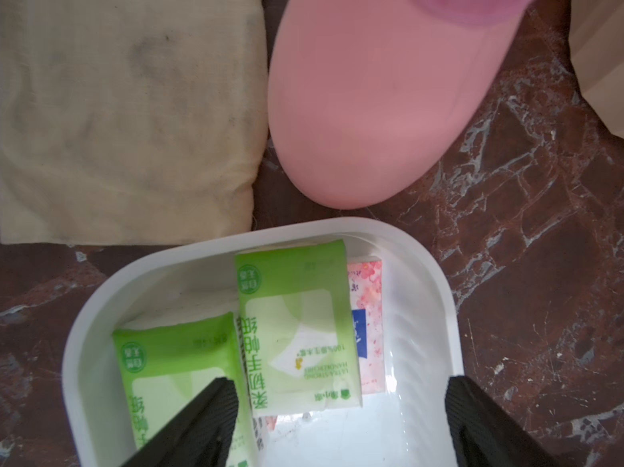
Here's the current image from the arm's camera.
Say which is more distant from the camera: the green packet @ (x=295, y=325) or the white storage box.
=> white storage box
Teleop here, how wide is the green packet @ (x=295, y=325) so I can set the jaws? Report lengths in inches.
=> 2.0
